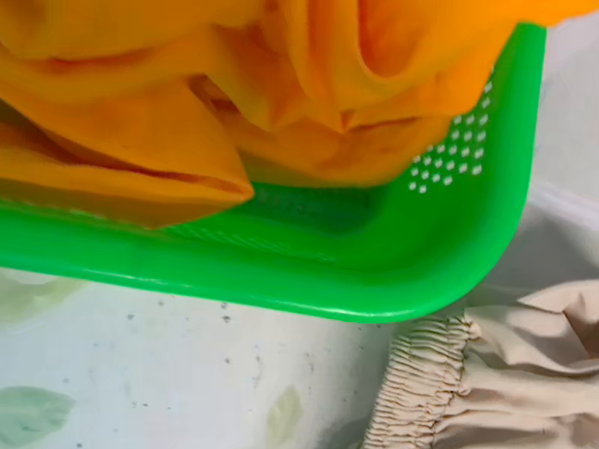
Operator: Please verify whether the lens is less than 400mm from the spot at (144, 359). Write 1 for yes and 0 for no.
Robot: 1
Operator: Please verify whether the lens is less than 190mm from the spot at (7, 118). Write 1 for yes and 0 for no.
Robot: 0
Operator: Please verify whether the lens is less than 200mm from the spot at (92, 444). Write 1 for yes and 0 for no.
Robot: 0
Operator: Please verify whether the lens is less than 120mm from the spot at (559, 368). Write 1 for yes and 0 for no.
Robot: 0
Operator: Please verify whether the lens is less than 700mm from the spot at (567, 274). Write 1 for yes and 0 for no.
Robot: 1
Operator: Please verify whether the lens is less than 300mm from the spot at (93, 61). Write 1 for yes and 0 for no.
Robot: 1
Operator: What's the camera's distance to the spot at (444, 236)? Tell me briefly.
Robot: Roughly 208mm from the viewpoint.
Operator: Straight-line distance, the spot at (93, 61) to the spot at (567, 274)? Tell me briefly.
Robot: Roughly 268mm in a straight line.
